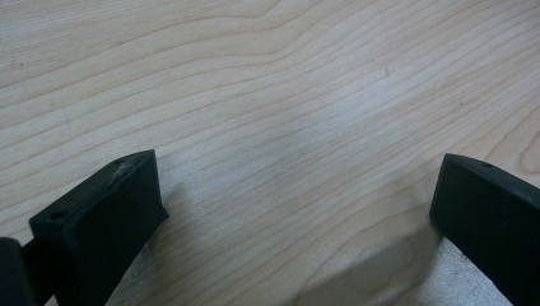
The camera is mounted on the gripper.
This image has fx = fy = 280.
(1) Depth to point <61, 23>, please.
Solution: 134 mm.
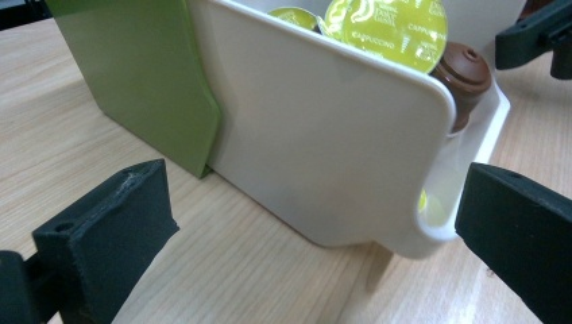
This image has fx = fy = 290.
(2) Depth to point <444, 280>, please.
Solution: 153 mm.
